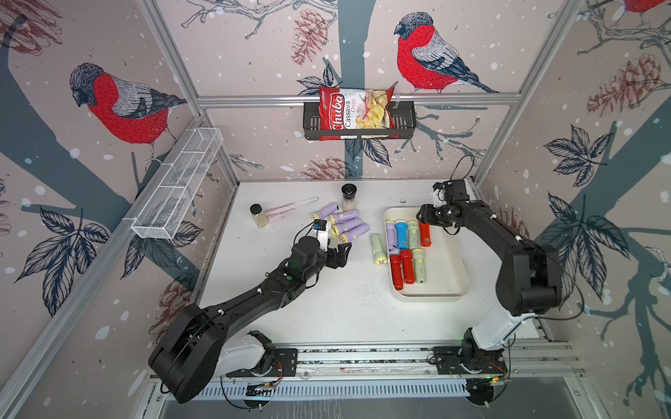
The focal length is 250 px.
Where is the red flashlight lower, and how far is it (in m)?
(406, 254), 0.944 m
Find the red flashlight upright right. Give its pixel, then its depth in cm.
(395, 261), 91.8 cm
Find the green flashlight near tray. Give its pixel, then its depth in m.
(379, 248), 0.965 m
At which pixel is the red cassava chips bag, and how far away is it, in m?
(339, 108), 0.886 m
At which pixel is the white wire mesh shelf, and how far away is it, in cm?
(160, 218), 70.7 cm
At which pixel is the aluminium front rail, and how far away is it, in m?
(400, 361), 0.757 m
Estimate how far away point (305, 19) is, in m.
0.785
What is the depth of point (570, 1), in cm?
72.3
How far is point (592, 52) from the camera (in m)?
0.685
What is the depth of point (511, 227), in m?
1.029
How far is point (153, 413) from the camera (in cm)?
68.3
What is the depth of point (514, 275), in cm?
47.7
